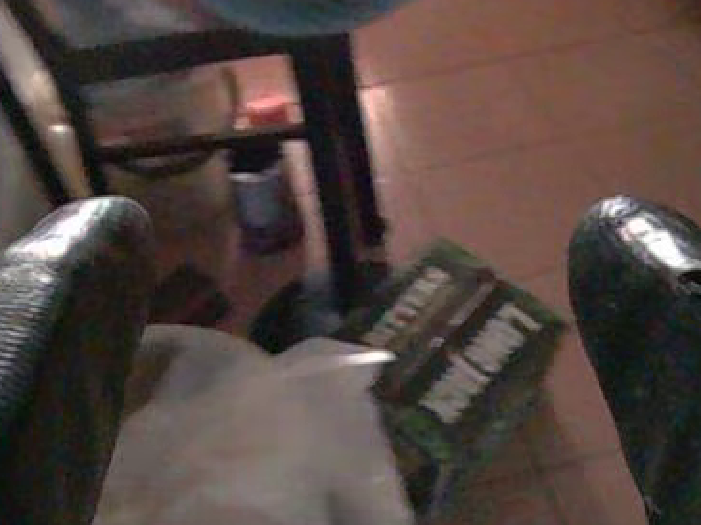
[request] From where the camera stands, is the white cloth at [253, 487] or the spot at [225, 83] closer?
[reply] Pretty sure it's the white cloth at [253, 487].
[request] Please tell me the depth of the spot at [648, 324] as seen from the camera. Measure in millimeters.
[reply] Roughly 83mm from the viewpoint.
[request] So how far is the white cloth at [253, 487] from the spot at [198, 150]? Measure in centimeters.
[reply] Best guess: 60.9cm.
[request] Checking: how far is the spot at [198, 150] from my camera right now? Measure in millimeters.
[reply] Approximately 974mm.
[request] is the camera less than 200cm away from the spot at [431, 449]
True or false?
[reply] True
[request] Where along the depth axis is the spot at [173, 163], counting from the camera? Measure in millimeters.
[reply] The spot at [173, 163] sits about 1018mm away.
